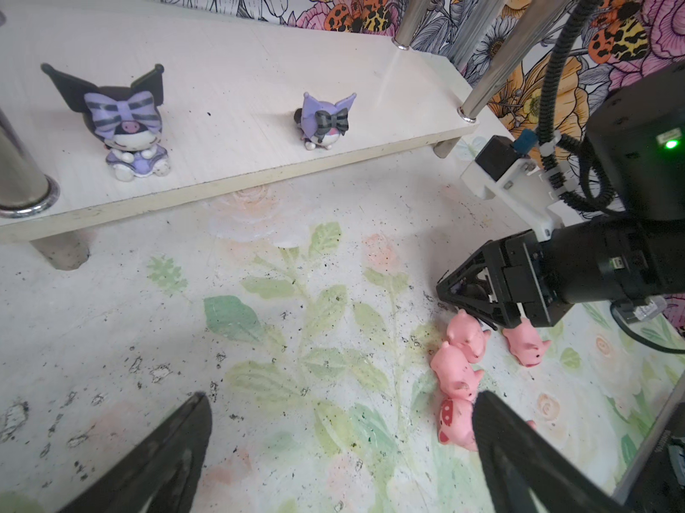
How far does the camera sit from the spot at pixel (93, 315)? [mm] Answer: Approx. 199 mm
Compare the depth of the spot at pixel (383, 224) and the spot at pixel (254, 293). Which is farther? Answer: The spot at pixel (383, 224)
Which one is more in the foreground, the spot at pixel (527, 124) or the spot at pixel (323, 446)? Answer: The spot at pixel (323, 446)
The spot at pixel (397, 61) is how far from the camera? [mm] Answer: Approx. 413 mm
i need the depth for the spot at pixel (88, 289)
[mm] Answer: Approx. 205 mm
